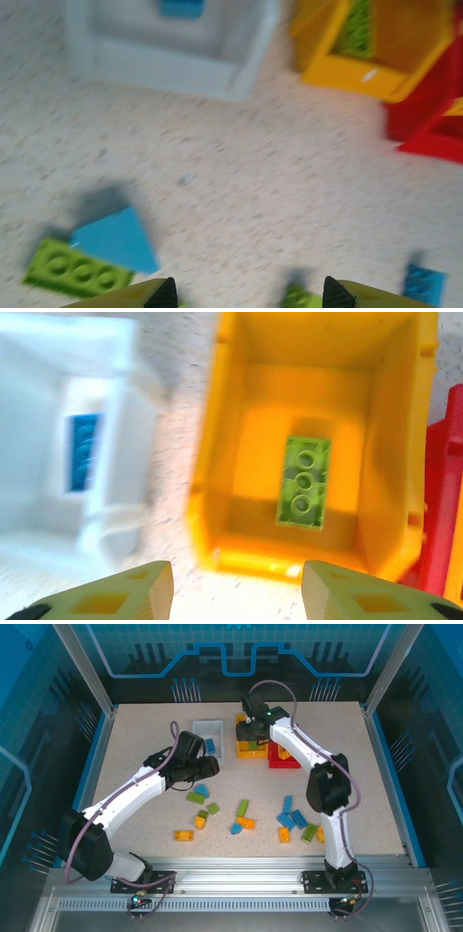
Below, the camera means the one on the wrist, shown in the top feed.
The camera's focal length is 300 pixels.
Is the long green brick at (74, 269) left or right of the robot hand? Left, that's it.
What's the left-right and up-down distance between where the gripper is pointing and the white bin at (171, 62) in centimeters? 5.4 cm to the left and 5.5 cm up should do it.
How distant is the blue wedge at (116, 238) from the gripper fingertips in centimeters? The gap is 13.1 cm.
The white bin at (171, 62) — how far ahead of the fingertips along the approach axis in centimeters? About 14.5 cm, forward only.
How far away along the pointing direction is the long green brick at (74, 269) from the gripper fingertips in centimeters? 8.2 cm forward.
